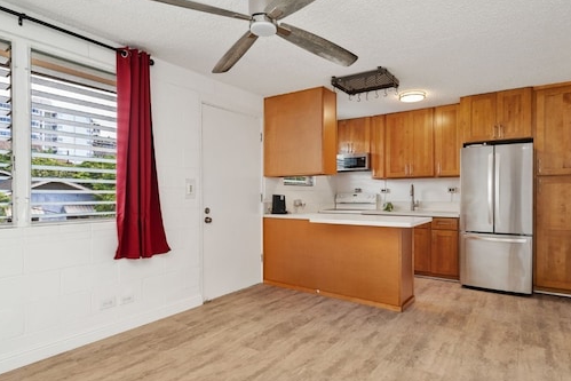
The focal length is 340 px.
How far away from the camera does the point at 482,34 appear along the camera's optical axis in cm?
261

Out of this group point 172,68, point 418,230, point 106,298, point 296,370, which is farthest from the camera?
point 418,230

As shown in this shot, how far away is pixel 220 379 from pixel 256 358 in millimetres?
333

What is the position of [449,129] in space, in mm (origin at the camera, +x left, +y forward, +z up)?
(-2355, 4670, 869)

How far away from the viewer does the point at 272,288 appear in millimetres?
4344

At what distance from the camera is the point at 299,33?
200cm

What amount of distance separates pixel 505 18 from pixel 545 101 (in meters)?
2.04

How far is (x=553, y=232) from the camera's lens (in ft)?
12.1

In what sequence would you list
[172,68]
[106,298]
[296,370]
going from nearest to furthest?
[296,370] → [106,298] → [172,68]

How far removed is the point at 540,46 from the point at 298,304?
3.38 meters

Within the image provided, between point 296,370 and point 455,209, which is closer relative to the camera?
point 296,370

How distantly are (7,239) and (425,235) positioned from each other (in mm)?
4506

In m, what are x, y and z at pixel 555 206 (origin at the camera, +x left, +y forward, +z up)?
(-3.15, 3.69, -0.19)

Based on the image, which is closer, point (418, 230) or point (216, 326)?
point (216, 326)

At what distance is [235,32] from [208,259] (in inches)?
94.2

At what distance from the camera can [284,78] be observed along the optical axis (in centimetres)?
383

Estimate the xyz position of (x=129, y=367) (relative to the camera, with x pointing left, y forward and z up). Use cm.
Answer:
(108, 246, -124)

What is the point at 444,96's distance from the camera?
435 cm

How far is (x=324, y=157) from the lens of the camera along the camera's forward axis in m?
4.03

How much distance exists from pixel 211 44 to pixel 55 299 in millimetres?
2374

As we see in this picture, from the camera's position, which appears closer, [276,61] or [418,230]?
[276,61]

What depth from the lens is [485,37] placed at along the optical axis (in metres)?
2.64

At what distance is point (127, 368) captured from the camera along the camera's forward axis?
2443 millimetres
